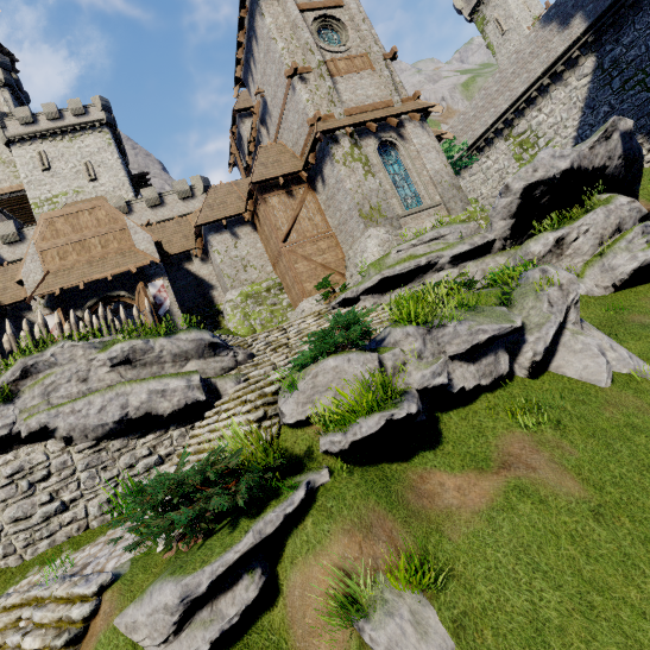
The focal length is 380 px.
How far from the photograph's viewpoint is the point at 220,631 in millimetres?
5042

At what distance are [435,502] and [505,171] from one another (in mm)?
28912

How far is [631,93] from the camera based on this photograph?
67.2 feet

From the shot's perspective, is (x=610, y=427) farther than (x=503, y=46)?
No

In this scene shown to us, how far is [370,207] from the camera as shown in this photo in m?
17.5

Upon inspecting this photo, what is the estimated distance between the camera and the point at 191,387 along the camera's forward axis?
11.6 m

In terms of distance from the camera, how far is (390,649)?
188 inches

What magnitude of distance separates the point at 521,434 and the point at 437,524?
2.55 m

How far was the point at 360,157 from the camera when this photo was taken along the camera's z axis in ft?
58.1

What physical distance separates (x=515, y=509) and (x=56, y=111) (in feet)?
171

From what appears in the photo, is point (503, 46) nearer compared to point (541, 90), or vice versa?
point (541, 90)

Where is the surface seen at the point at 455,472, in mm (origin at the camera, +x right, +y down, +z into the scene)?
(2332, 2624, 7075)

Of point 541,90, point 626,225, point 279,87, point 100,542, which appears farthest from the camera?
point 541,90

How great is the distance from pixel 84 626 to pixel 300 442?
4.22 m

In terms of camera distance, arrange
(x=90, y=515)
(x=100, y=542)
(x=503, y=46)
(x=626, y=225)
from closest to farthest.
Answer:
(x=100, y=542)
(x=90, y=515)
(x=626, y=225)
(x=503, y=46)

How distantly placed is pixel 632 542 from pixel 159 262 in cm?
1965

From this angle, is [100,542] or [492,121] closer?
[100,542]

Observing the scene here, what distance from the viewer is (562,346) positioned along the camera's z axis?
884cm

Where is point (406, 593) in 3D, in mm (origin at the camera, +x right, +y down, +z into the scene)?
(1103, 3639, 5414)

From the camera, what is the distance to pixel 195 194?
36.5 m

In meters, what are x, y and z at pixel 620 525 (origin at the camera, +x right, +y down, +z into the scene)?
(4.36, 2.95, 5.97)

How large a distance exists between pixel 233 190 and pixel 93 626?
2179cm

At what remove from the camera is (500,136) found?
91.5ft
